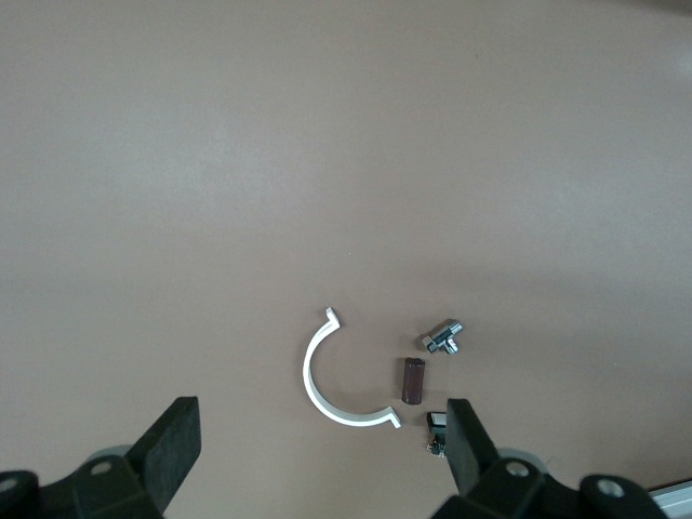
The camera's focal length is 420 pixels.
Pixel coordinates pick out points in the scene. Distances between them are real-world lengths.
Measure point column 476, row 408 to point column 636, row 278, straight line. -> 30.0 cm
point column 271, row 370 further than 40 cm from cam -> Yes
I'm wondering how far point column 103, row 256 is from point column 440, row 185. -> 49.0 cm
Depth to point column 441, row 382, please. -> 62.0 cm
